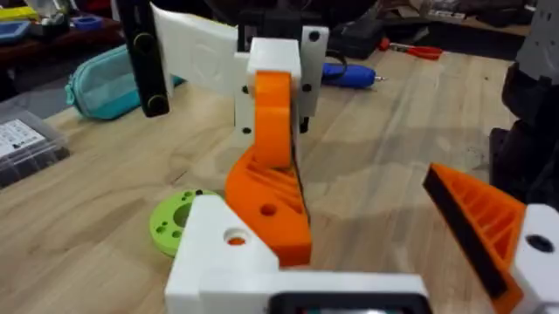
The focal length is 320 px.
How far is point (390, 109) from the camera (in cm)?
60.1
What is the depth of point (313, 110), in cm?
25.3
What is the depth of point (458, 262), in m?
0.337
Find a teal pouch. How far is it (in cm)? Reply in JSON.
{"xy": [110, 78], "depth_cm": 55.9}
